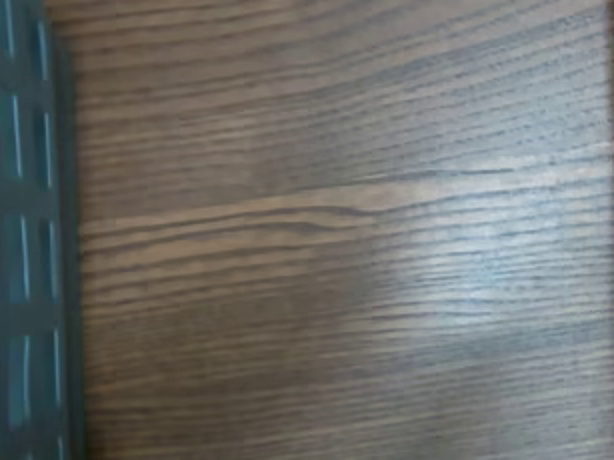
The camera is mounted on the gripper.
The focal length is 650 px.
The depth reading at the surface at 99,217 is 284 mm.
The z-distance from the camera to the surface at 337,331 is 266 mm.
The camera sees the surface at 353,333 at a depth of 265 mm.
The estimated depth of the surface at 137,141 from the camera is 283 mm.
